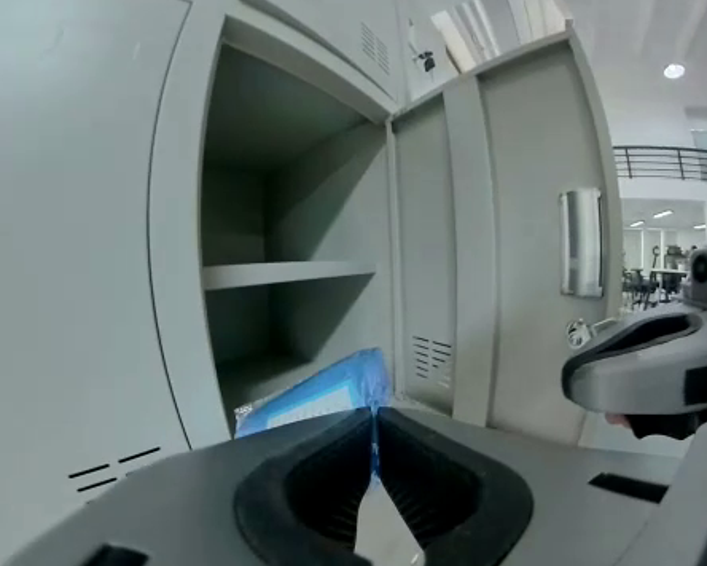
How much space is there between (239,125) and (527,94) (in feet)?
1.313

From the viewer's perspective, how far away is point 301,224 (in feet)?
1.644

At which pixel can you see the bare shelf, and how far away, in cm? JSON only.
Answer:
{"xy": [287, 275], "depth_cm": 26.9}

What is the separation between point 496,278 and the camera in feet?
0.721

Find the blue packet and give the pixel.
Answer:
[314, 391]

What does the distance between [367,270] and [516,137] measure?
25.9 centimetres

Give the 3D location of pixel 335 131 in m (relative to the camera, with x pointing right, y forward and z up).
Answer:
(-0.035, 0.387, 0.265)

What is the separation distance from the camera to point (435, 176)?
0.292 m

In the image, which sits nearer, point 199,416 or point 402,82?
point 199,416

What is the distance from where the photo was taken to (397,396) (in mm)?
347

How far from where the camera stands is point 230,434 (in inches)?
6.05

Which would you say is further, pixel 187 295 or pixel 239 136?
pixel 239 136

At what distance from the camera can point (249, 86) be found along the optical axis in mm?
249

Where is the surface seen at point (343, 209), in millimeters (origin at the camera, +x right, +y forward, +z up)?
(-19, 417, 129)

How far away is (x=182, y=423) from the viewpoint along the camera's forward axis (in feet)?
0.423

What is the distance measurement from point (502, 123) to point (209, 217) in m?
0.580

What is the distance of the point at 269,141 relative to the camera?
40.9 cm

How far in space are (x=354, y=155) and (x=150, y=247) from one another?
1.151 feet

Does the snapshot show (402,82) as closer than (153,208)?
No
